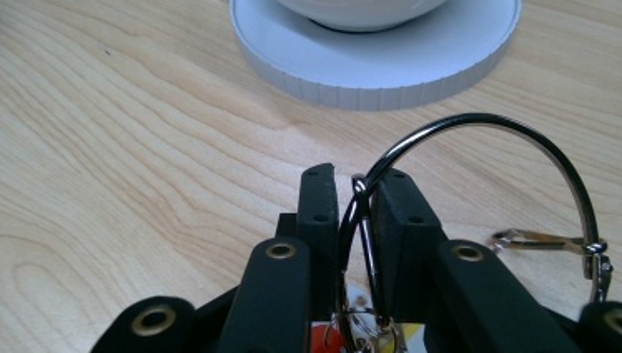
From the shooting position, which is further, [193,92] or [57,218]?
[193,92]

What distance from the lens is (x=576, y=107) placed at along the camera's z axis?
0.17m

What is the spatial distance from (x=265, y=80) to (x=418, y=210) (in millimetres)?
144

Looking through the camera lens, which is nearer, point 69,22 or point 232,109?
point 232,109

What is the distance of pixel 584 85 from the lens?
7.04 inches

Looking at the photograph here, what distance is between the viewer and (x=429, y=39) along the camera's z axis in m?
0.19

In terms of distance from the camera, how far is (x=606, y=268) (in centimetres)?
11.5

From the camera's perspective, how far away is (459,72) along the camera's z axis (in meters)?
0.17

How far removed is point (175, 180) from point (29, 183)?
0.07m

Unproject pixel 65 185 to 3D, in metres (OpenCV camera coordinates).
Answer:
(-0.117, 0.004, 0.176)

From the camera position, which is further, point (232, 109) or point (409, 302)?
point (232, 109)

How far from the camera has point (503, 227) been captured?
0.14m

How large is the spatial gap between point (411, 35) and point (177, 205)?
0.14 metres

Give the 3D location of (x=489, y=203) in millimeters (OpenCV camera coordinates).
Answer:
(76, 12, 150)

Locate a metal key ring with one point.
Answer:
(504,140)

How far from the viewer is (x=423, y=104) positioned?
180 millimetres

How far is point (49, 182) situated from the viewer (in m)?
0.18
